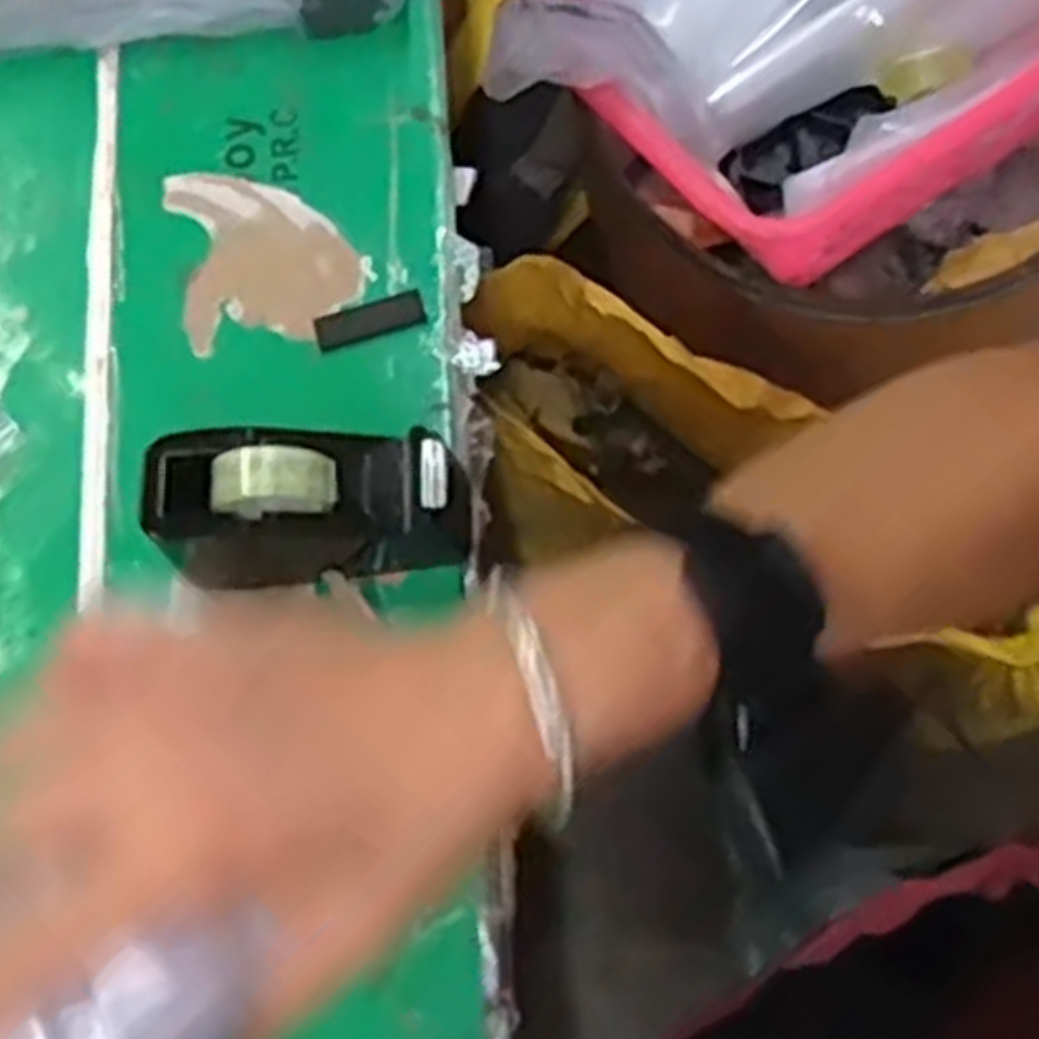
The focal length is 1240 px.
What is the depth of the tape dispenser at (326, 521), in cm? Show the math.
Edge pixels: (140, 510), (472, 510)
Physical size ~ 12.9 cm
Size in the image = 472 - 140 = 332 px
Depth = focal length * physical size / size in the image = 1240 * 12.9 / 332 = 48.2 cm
